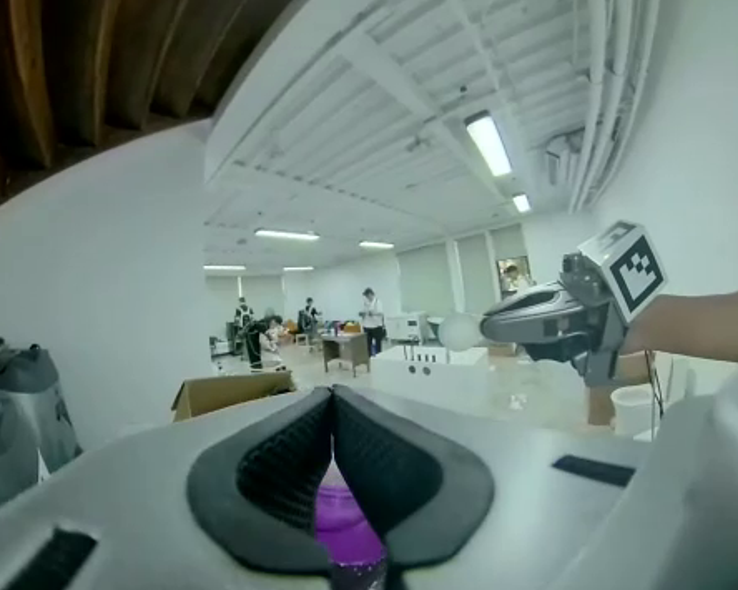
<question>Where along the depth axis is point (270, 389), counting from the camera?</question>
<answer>1162 mm</answer>
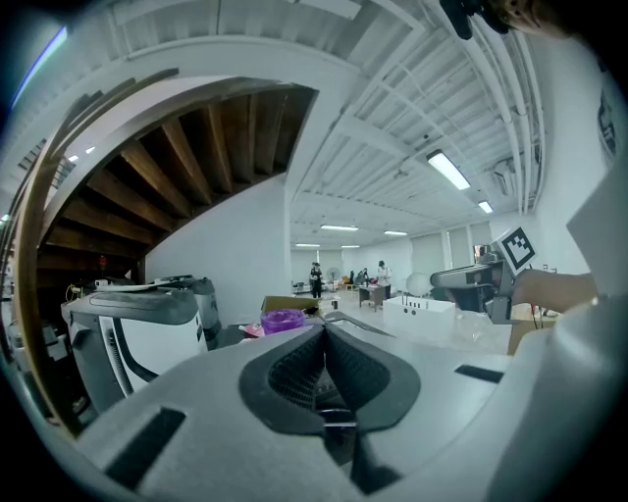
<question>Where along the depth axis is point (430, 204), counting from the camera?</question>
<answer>3078 mm</answer>
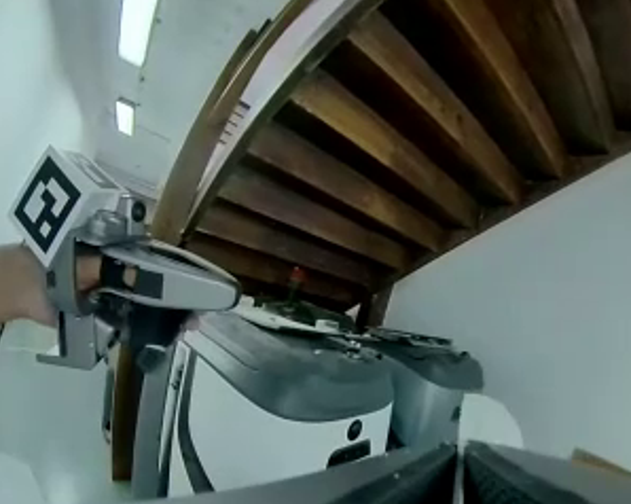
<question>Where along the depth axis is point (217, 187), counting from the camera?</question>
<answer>1428 mm</answer>
